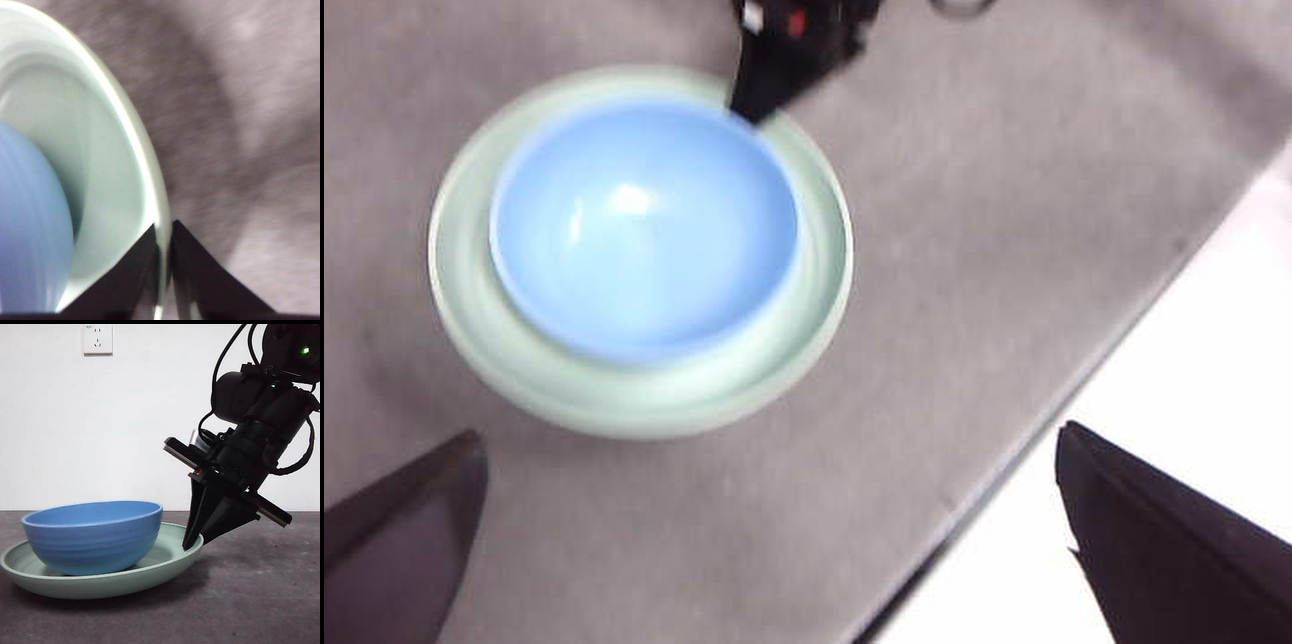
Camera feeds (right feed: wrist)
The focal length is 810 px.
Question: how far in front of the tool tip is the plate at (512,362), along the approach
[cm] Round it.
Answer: ~23 cm

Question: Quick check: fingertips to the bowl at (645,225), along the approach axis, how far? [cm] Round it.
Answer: ~30 cm

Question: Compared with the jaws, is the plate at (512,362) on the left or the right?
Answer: Left

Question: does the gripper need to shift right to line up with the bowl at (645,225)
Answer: No

